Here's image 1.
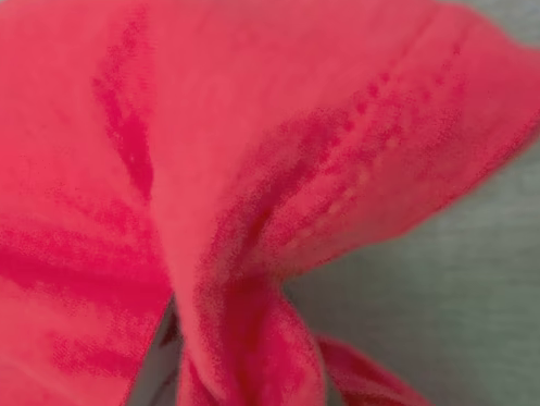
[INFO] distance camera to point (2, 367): 16.0 cm.
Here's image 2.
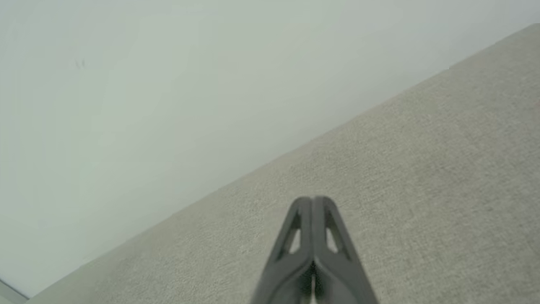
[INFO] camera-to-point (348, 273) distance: 7.1 cm.
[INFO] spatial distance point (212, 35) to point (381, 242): 49.2 cm.
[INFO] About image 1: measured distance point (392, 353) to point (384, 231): 2.8 cm.
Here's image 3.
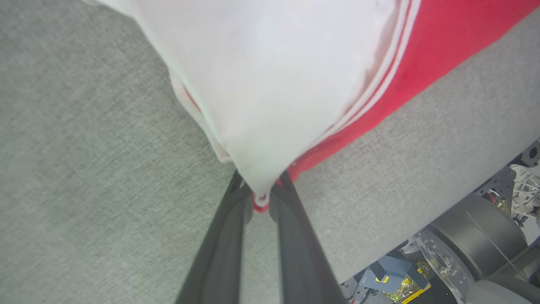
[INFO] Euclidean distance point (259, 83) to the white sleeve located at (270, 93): 0.7 cm.
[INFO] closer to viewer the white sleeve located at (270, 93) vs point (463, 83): The white sleeve located at (270, 93).
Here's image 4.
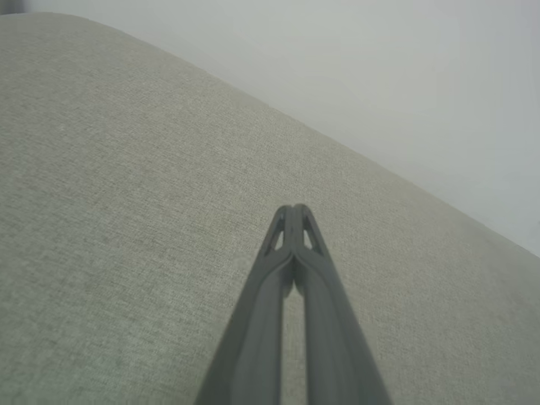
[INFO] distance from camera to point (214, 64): 60.9 cm.
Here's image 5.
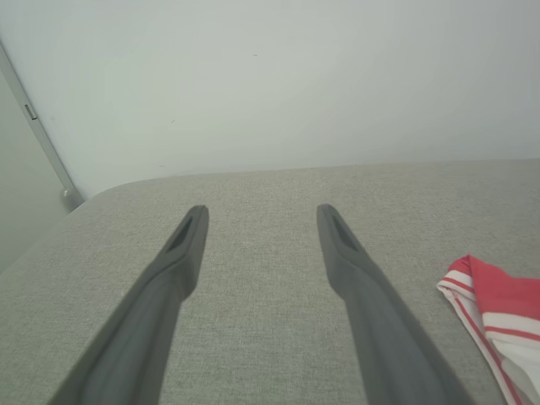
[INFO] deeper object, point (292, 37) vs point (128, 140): Point (128, 140).
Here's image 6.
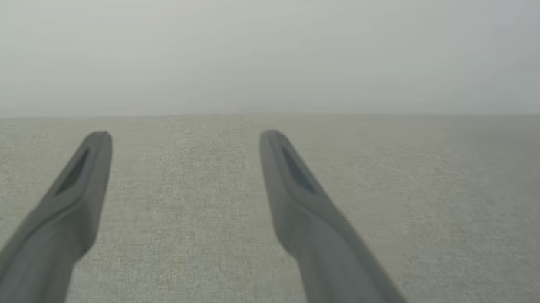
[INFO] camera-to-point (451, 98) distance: 73.2 cm.
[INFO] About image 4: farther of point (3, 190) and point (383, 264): Point (383, 264).
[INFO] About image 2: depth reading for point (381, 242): 23.8 cm.
